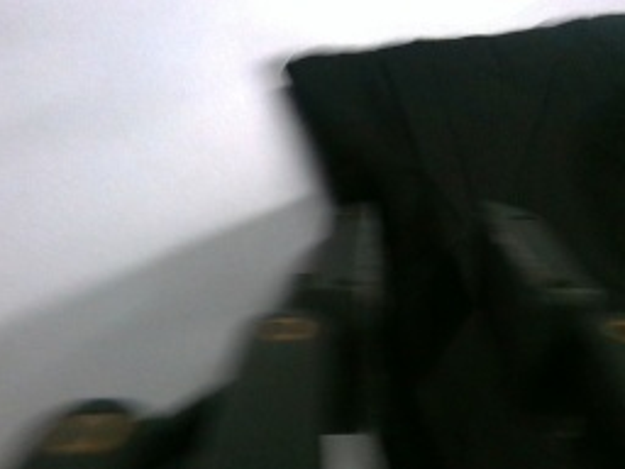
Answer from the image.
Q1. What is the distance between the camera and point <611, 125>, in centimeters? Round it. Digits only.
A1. 20

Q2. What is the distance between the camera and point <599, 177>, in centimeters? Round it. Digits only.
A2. 20

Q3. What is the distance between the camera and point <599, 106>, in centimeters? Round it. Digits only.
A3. 20

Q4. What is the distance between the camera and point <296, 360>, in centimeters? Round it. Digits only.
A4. 7

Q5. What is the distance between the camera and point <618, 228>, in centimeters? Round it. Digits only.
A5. 20

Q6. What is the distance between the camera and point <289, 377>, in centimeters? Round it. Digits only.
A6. 7

